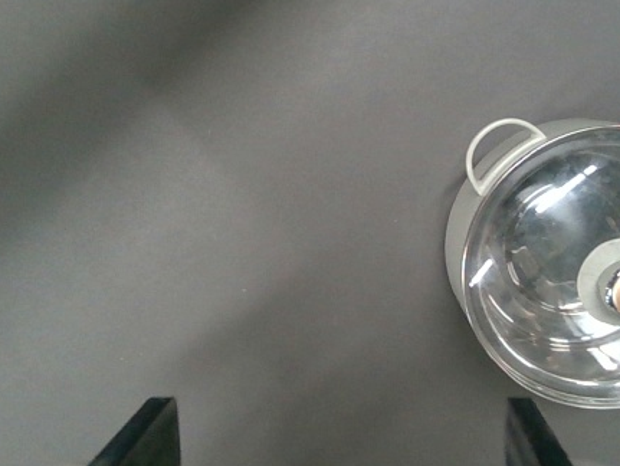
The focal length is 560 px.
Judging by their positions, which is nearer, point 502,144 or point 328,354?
point 502,144

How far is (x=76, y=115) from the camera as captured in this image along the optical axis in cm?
60.6

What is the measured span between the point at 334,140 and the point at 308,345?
0.226 metres

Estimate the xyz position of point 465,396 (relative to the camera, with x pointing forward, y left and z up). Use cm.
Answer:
(60.7, -17.3, -18.1)

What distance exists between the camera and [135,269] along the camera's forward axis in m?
0.629

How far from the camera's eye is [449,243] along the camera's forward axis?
0.530m

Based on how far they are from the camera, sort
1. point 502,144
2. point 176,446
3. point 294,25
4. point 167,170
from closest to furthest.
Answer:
1. point 176,446
2. point 502,144
3. point 294,25
4. point 167,170

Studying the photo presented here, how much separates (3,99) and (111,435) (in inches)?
15.30

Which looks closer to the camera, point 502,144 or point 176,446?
point 176,446

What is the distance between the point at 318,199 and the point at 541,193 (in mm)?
227

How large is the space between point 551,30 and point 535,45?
0.067 feet

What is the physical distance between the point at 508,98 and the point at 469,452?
0.393m

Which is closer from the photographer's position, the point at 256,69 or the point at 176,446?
the point at 176,446

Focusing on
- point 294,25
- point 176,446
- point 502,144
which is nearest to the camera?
point 176,446

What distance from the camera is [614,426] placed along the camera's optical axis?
59.1cm

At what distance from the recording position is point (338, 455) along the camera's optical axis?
63.8 centimetres

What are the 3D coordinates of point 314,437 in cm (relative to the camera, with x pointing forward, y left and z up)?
(63.8, -0.6, -23.2)

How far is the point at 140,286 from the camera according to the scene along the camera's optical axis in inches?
24.87

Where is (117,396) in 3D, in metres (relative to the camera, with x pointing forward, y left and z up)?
(0.660, 0.217, -0.185)

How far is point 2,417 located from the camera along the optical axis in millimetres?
684

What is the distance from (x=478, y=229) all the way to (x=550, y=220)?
0.137m

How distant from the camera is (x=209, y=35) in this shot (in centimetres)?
57.3

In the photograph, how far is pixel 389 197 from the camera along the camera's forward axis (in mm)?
578
